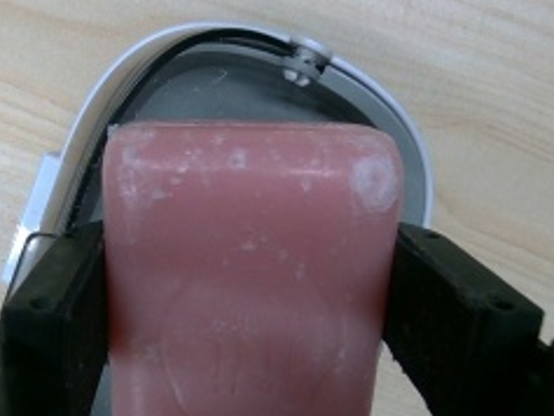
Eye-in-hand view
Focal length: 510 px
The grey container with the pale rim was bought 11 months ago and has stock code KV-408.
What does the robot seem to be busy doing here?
Moving a bar of soap
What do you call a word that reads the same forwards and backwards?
A word that reads the same both ways is called a palindrome.
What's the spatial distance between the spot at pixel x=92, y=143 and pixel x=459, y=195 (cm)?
Around 12 cm.
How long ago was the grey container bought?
The grey container was bought 11 months ago.
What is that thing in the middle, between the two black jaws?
It looks like a pink bar of soap.
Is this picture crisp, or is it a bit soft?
A bit soft and grainy
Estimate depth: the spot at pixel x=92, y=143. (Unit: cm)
Around 14 cm.
